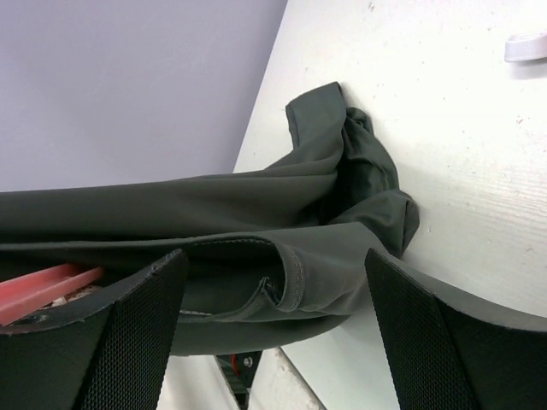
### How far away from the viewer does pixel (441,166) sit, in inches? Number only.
12

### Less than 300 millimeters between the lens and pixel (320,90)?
no

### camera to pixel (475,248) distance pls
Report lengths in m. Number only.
0.25

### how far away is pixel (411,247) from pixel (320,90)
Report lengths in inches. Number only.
10

